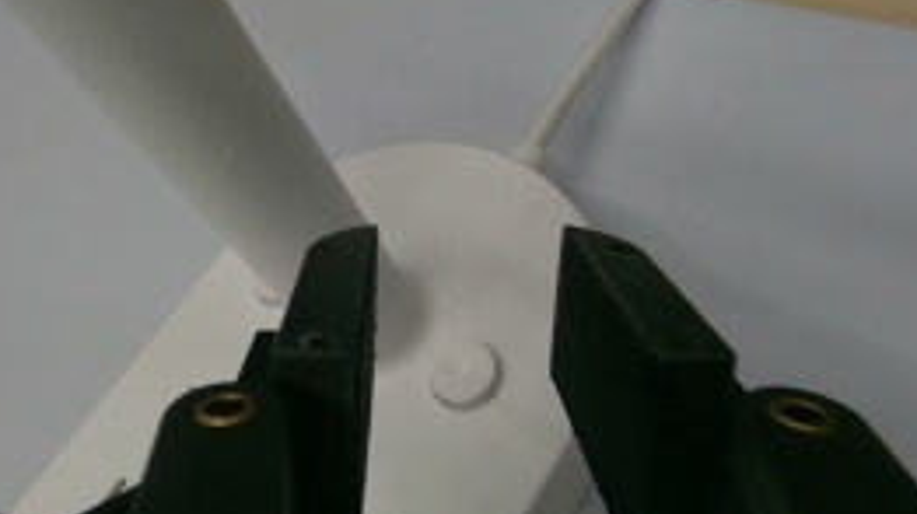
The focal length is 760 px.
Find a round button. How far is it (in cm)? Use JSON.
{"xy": [463, 375], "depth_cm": 14.8}
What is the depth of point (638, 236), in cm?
18.8
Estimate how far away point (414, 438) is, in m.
0.147
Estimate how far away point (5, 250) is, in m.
0.269
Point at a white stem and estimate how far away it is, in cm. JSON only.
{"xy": [124, 22], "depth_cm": 8.6}
